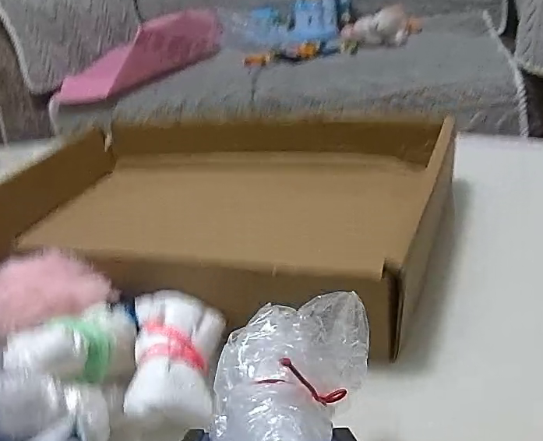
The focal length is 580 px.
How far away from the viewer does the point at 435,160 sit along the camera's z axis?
1.098ft

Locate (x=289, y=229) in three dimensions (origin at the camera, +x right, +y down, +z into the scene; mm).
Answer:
(11, 6, 375)

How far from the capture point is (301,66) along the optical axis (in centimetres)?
128.2

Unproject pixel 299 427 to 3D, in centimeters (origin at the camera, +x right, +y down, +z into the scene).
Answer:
(0.6, 4.7, 12.6)

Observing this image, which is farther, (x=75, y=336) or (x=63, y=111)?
(x=63, y=111)

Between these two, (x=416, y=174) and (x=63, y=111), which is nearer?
(x=416, y=174)

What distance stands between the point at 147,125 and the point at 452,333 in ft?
1.15

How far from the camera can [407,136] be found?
0.43 metres

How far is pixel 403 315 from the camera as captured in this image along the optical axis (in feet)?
0.80

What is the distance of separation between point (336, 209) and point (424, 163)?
86 millimetres

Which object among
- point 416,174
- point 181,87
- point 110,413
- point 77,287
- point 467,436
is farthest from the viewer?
point 181,87

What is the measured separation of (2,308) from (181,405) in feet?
0.34

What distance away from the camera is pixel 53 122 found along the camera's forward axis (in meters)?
1.43

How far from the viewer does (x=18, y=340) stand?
0.22 m

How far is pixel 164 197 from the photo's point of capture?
45.8cm

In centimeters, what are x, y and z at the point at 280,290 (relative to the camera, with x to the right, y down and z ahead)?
(0.4, 3.0, 25.0)

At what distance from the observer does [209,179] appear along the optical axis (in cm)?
47.5

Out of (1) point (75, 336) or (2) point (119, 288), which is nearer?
(1) point (75, 336)

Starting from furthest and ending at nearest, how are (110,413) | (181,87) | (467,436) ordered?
(181,87), (110,413), (467,436)

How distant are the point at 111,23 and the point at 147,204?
1.41 metres

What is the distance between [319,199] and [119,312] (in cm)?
19.4

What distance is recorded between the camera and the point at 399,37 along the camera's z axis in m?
1.31

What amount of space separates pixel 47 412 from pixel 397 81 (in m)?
1.04
